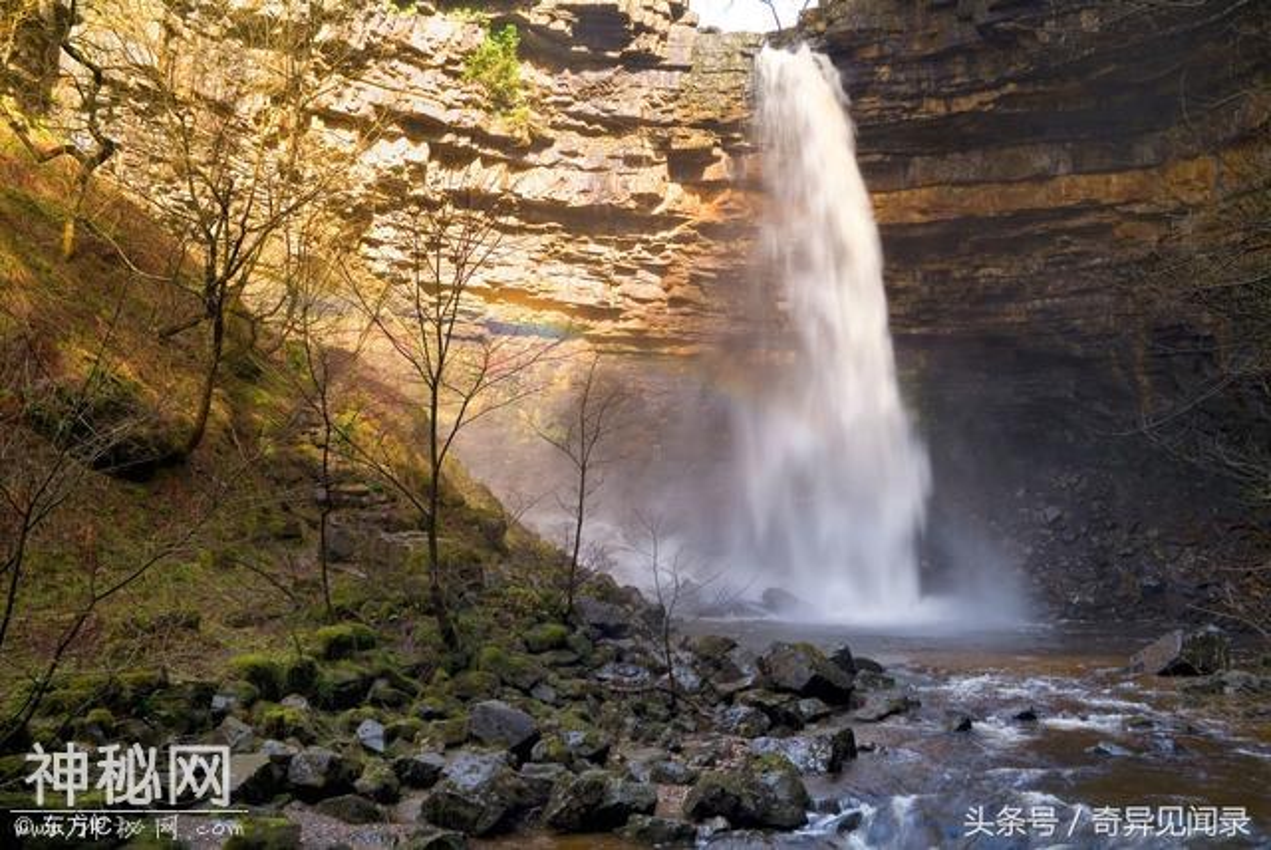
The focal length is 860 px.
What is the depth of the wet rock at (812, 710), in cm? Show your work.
Edge pixels: (797, 708), (833, 708)
Actual size: about 34.5 cm
Apparent size = 833 - 797 = 36 px
Depth = focal length * actual size / apparent size = 860 * 34.5 / 36 = 824.2 cm
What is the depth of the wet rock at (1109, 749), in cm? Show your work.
Edge pixels: (1087, 748), (1130, 752)
Actual size: about 36.0 cm
Apparent size = sqrt((1130 - 1087)^2 + (752 - 748)^2) = 43 px
Depth = focal length * actual size / apparent size = 860 * 36.0 / 43 = 720.0 cm
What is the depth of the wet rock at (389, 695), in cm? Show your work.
Edge pixels: (374, 682), (409, 703)
Actual size: about 32.8 cm
Apparent size = sqrt((409 - 374)^2 + (703 - 682)^2) = 41 px
Depth = focal length * actual size / apparent size = 860 * 32.8 / 41 = 688.0 cm
